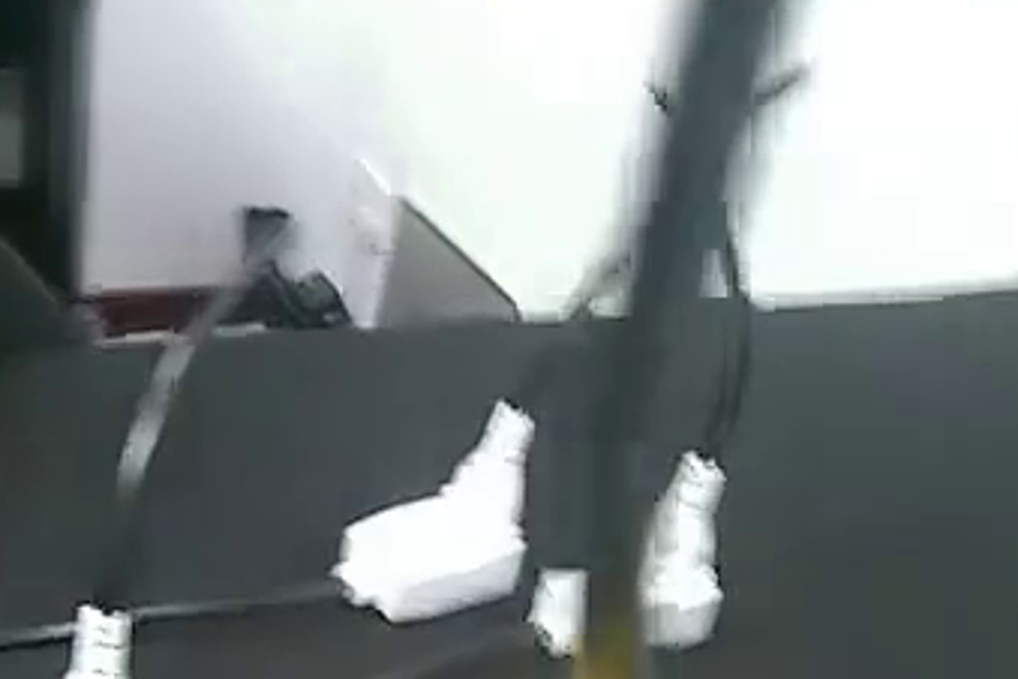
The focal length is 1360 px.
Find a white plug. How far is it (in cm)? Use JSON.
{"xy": [439, 554], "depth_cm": 40.3}
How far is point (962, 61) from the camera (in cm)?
76.3
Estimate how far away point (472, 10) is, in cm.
113.9
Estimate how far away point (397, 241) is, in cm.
130.3
